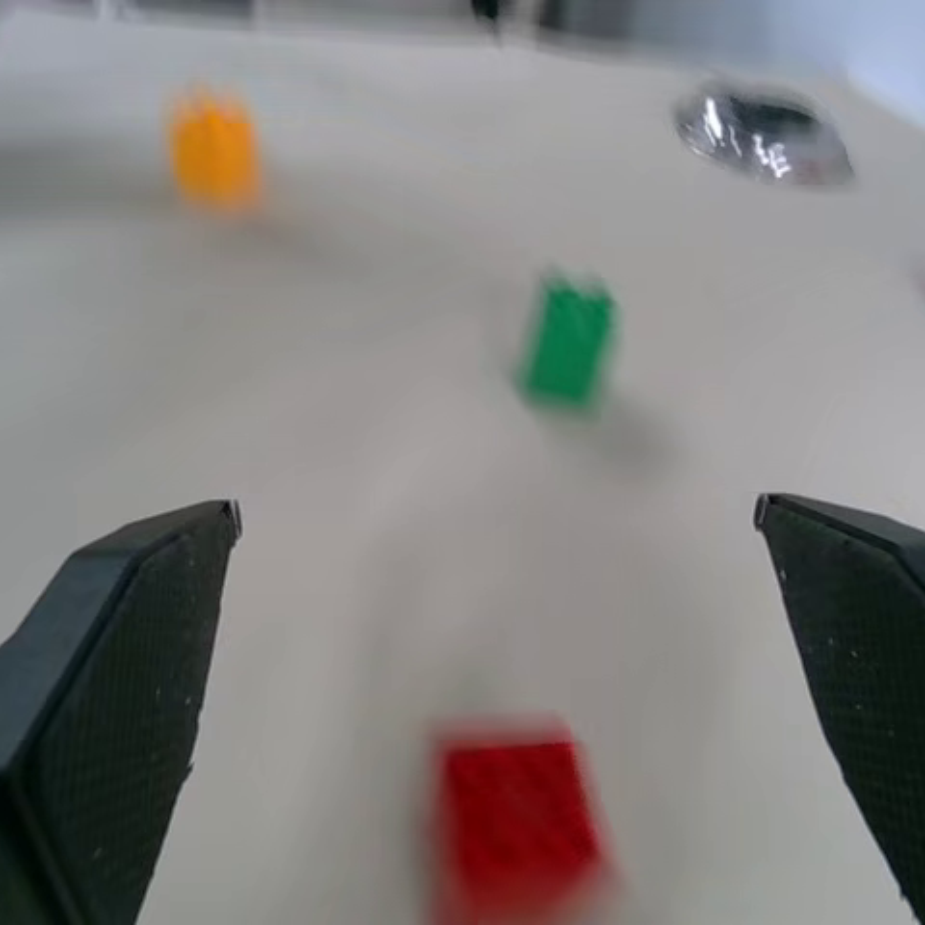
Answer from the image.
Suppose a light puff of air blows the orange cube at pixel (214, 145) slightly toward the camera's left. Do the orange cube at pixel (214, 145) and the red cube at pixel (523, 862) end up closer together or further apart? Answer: further apart
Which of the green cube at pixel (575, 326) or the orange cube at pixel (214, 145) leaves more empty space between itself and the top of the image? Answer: the green cube
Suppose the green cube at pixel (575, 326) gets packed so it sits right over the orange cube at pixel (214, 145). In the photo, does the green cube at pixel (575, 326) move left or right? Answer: left
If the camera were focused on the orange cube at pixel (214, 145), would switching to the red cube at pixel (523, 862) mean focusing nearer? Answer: yes
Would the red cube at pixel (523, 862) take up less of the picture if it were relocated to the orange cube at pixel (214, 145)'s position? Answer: yes
